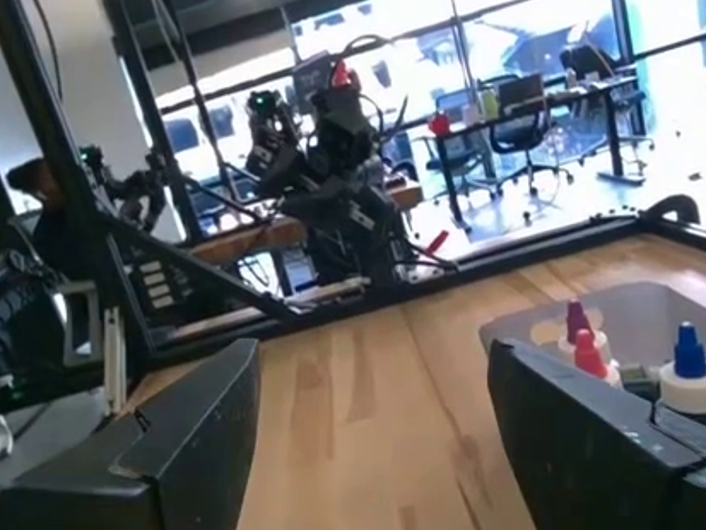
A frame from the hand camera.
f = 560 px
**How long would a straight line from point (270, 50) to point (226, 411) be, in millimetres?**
4206 millimetres.

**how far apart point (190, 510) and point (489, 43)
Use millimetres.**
4286 millimetres.

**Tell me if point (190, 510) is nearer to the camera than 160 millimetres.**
Yes.

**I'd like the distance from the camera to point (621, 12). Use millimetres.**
3793 millimetres.

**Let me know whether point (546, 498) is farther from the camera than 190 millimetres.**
No.

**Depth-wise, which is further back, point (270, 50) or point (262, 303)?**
Point (270, 50).

